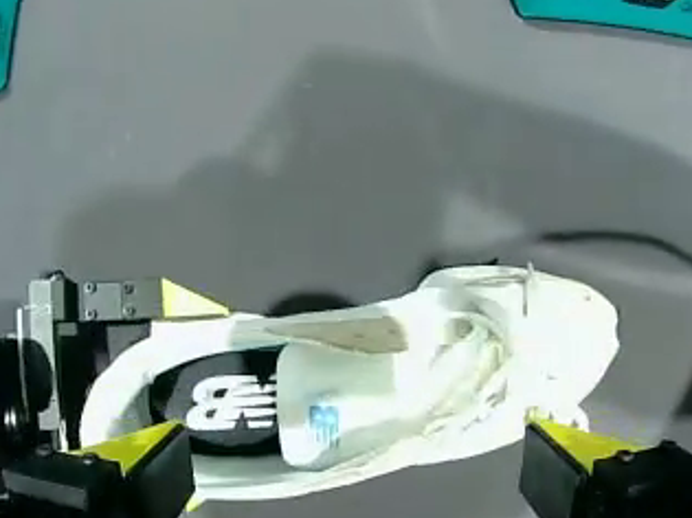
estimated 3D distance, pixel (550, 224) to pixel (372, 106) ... 6 in
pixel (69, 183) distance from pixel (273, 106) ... 6 in
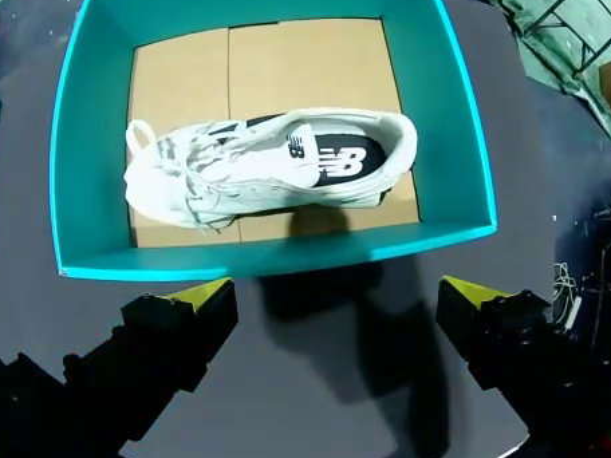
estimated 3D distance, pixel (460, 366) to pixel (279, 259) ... 13 in
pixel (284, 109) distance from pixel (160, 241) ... 9 in
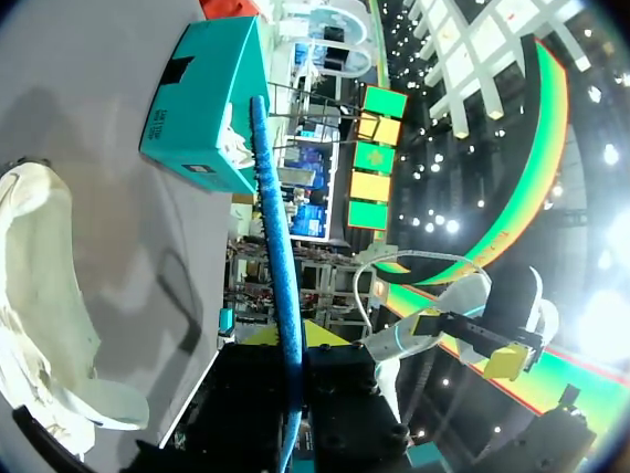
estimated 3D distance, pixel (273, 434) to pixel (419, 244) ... 246 in
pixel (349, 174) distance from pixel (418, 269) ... 135 in
